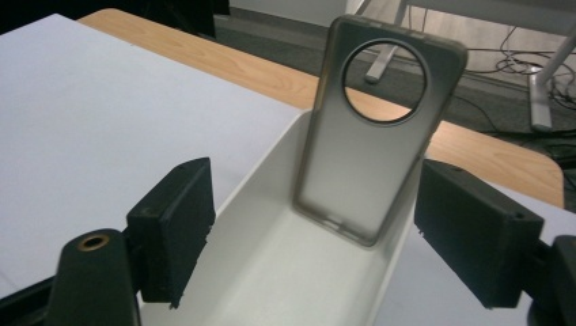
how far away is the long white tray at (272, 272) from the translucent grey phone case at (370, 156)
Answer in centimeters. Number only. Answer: 11.9
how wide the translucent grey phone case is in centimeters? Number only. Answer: 8.1
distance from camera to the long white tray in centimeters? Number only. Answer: 23.6
